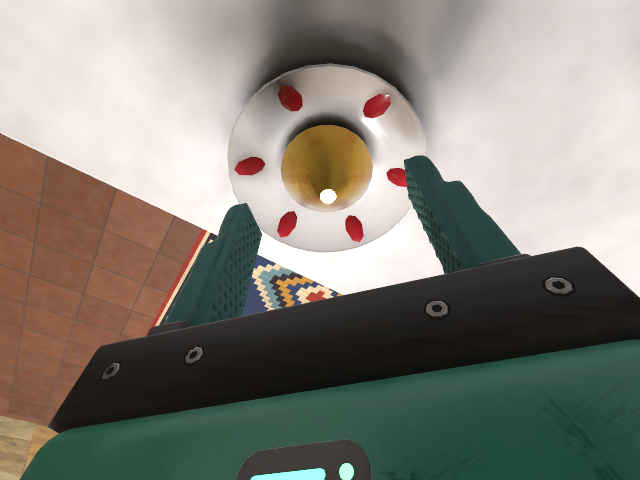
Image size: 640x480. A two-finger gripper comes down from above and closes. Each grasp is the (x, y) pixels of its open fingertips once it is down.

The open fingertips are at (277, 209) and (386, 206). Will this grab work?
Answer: No

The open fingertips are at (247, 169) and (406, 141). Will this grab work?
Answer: No

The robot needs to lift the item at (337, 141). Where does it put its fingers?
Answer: [[267, 148], [380, 190]]

